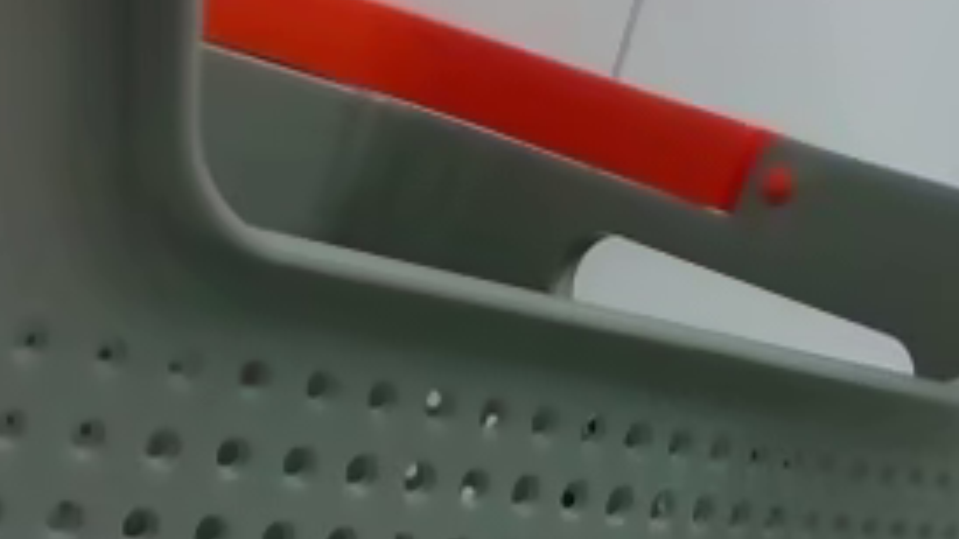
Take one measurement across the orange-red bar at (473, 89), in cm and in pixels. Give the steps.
Actual span ≈ 2.2 cm
Endpoints: (463, 120), (490, 40)
Span in the image = sqrt((490 - 463)^2 + (120 - 40)^2) = 84 px
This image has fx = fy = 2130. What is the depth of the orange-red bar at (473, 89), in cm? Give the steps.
Distance = focal length * actual span / span in the image = 2130 * 2.2 / 84 = 55.8 cm
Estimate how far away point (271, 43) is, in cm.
53.8
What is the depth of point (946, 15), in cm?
75.3
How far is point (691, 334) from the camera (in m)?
0.31
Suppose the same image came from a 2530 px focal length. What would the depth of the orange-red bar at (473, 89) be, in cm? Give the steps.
Distance = focal length * actual span / span in the image = 2530 * 2.2 / 84 = 66.3 cm
